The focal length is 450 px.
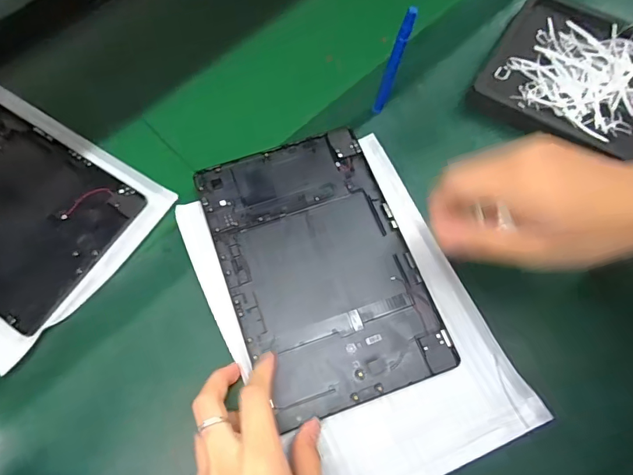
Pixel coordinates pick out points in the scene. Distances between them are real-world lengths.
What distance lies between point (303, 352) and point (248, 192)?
152 mm

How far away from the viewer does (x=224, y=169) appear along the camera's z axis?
0.413 m

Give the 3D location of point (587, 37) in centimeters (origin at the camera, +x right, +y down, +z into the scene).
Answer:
(26.6, -19.5, 46.4)

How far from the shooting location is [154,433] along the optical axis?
13.37 inches

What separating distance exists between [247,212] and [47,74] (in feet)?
1.108

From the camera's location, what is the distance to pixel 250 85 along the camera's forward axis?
1.571ft

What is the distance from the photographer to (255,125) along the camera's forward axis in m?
0.458

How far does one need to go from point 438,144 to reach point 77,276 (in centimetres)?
37.2

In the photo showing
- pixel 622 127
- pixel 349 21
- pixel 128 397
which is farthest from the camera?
pixel 349 21

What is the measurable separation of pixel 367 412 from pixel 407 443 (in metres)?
0.036

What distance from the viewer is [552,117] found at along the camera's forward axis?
1.423 ft

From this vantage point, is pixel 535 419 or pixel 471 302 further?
pixel 471 302

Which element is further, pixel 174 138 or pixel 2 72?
pixel 2 72

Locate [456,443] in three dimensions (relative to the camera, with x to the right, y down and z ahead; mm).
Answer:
(103, 152, 327)

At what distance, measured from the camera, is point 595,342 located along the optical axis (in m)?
0.381

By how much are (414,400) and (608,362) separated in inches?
6.70

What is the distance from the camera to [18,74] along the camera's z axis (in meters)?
0.517

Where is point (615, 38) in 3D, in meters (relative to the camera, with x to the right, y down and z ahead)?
(0.290, -0.192, 0.460)

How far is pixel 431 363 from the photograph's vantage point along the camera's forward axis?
1.159 ft

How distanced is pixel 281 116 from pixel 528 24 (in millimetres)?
266

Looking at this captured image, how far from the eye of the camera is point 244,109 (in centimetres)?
46.7

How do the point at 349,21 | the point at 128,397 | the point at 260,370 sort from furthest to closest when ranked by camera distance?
the point at 349,21
the point at 128,397
the point at 260,370
